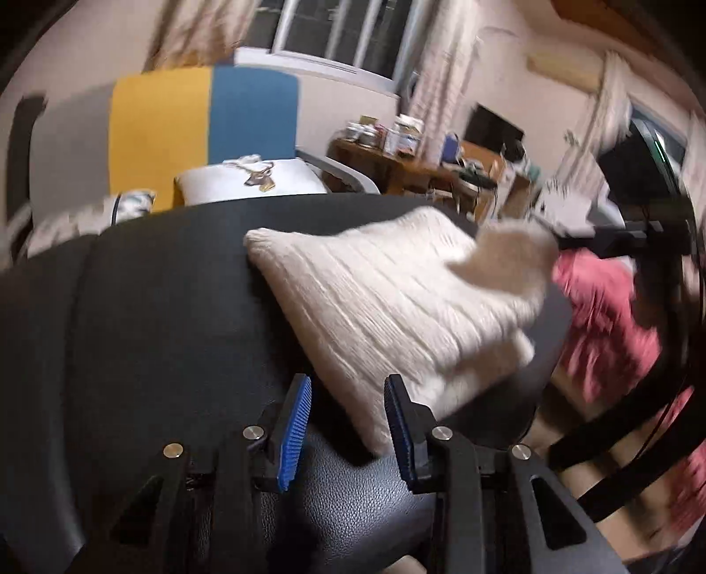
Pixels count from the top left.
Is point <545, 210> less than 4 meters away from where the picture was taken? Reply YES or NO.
YES.
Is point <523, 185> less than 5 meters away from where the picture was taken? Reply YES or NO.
YES.
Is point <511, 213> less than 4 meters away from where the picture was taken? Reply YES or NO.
YES.
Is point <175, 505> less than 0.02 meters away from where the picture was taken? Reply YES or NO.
NO.
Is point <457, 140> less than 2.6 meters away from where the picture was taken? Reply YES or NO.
YES.
